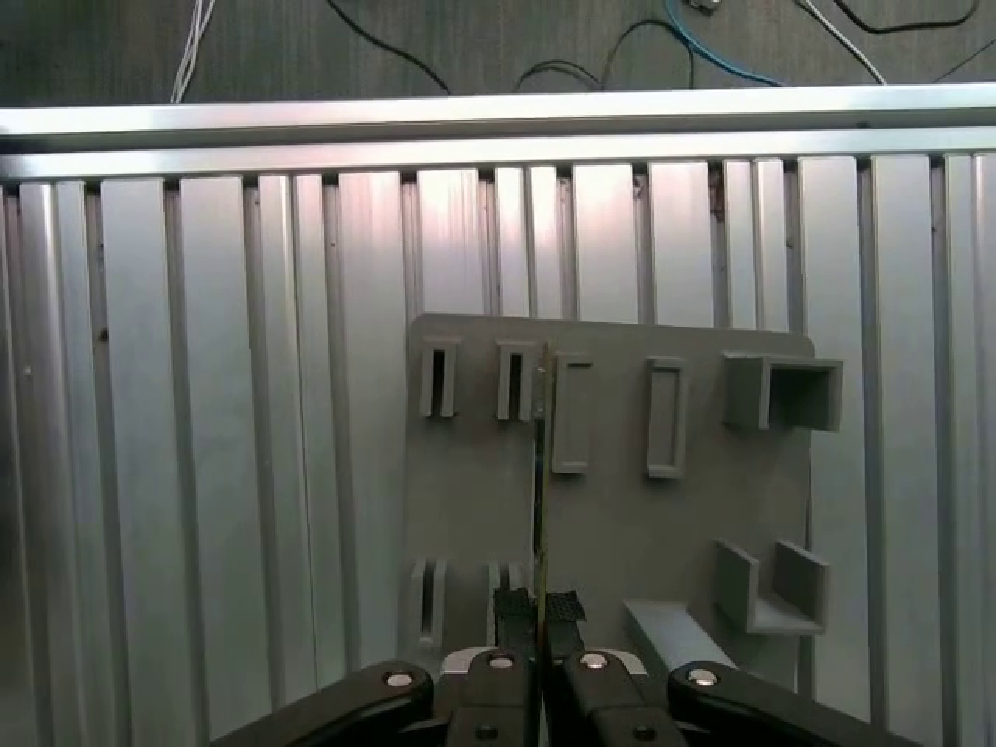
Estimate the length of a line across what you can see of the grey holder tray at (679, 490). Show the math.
Actual size ≈ 20.3 cm
Edges: (406, 489), (804, 501)
Apparent size = sqrt((804 - 406)^2 + (501 - 489)^2) = 398 px
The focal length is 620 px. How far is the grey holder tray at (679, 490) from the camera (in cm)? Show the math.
Depth = focal length * actual size / apparent size = 620 * 20.3 / 398 = 31.6 cm
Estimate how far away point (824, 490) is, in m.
0.322
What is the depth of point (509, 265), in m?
0.315
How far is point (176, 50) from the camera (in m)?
1.118
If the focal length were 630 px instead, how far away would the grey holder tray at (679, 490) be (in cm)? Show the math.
Depth = focal length * actual size / apparent size = 630 * 20.3 / 398 = 32.1 cm
